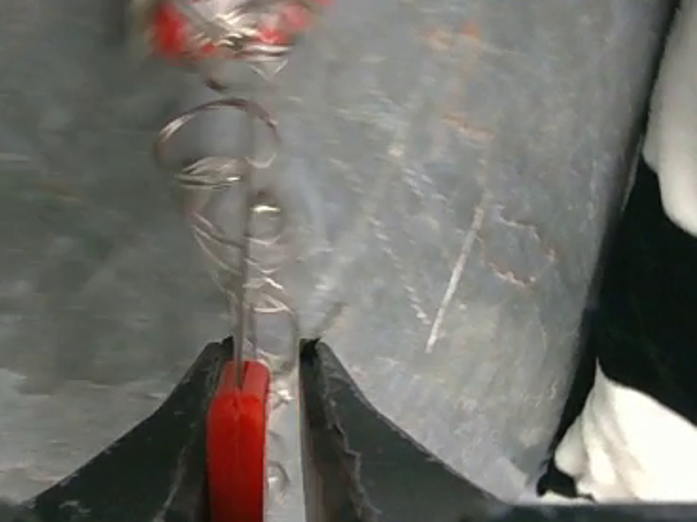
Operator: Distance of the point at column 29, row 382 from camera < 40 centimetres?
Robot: yes
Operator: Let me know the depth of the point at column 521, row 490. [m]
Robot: About 0.610 metres.
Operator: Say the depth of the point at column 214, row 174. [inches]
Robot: Estimated at 6.9 inches.
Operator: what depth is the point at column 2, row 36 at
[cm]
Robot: Its depth is about 12.2 centimetres.
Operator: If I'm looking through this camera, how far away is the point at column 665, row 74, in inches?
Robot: 14.3 inches or so.
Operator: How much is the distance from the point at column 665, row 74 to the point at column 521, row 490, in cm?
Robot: I'd say 35.0 centimetres.
